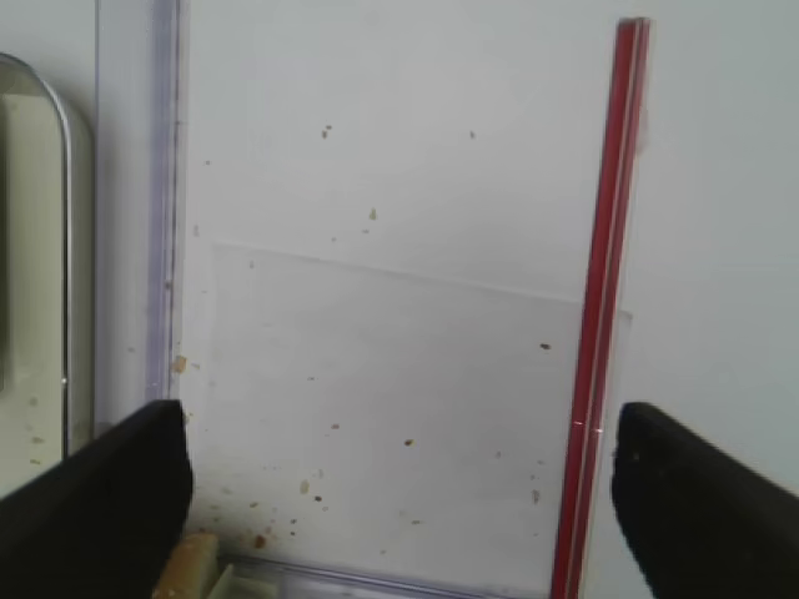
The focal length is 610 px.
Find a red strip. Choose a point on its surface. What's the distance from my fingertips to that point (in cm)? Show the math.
Where the fingertips would meet: at (401, 449), depth ~ 11.9 cm
Red strip: at (604, 300), depth ~ 21.8 cm
Ahead = object depth - fingertip depth = 21.8 - 11.9 = 9.9 cm
Right of the fingertips ~ 7.2 cm
Down from the fingertips ~ -2.6 cm
Total distance = sqrt(ahead**2 + right**2 + down**2) = sqrt(9.9**2 + 7.2**2 + (-2.6)**2) = 12.5 cm
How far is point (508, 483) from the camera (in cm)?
23.1
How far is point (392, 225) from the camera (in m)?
0.224
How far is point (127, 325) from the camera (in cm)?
24.1
